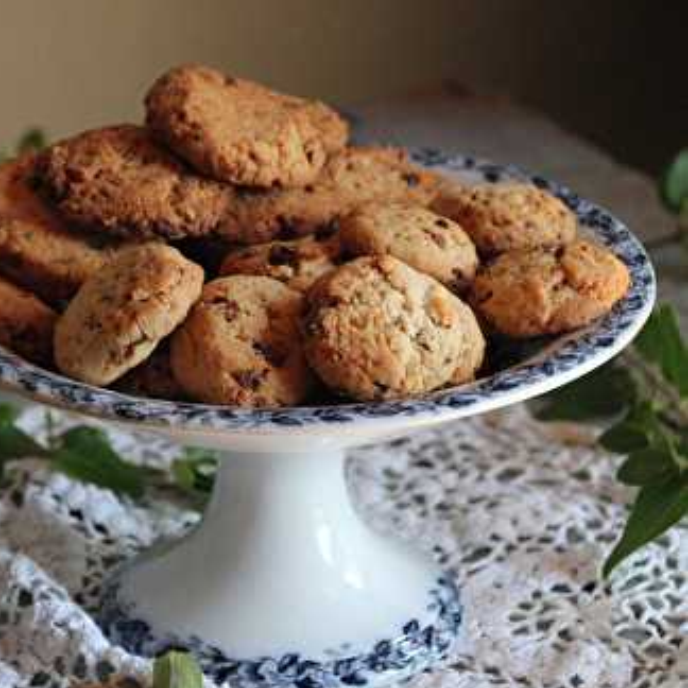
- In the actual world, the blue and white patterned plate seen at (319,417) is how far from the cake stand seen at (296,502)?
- Roughly 0.106m.
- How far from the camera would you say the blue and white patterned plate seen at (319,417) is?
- Roughly 0.790m.
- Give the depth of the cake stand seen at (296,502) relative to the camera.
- Roughly 0.892m.
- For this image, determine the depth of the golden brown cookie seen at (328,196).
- Roughly 0.872m.
